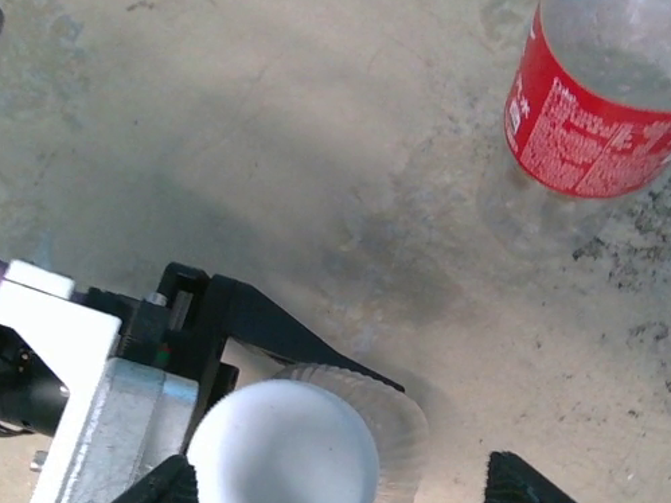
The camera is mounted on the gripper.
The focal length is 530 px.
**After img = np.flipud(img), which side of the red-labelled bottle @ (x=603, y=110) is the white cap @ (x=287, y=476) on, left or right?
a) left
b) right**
a

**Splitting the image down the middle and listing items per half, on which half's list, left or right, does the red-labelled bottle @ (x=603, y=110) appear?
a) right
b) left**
a

